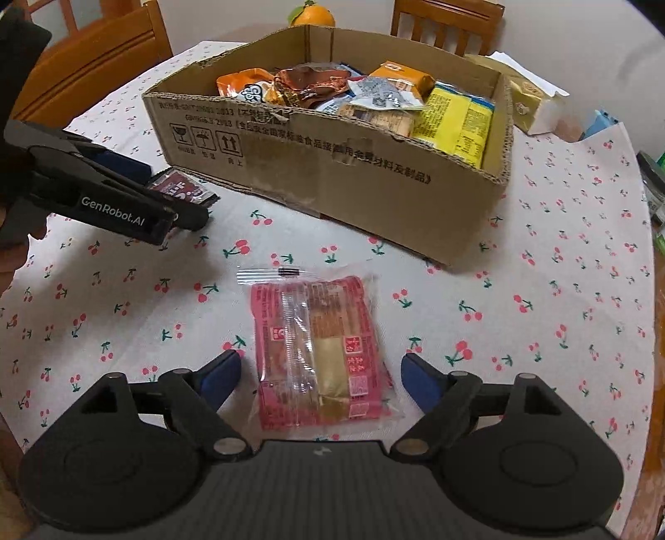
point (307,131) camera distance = 0.15 m
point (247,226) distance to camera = 0.20 m
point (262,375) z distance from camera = 0.13 m
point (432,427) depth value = 0.06 m
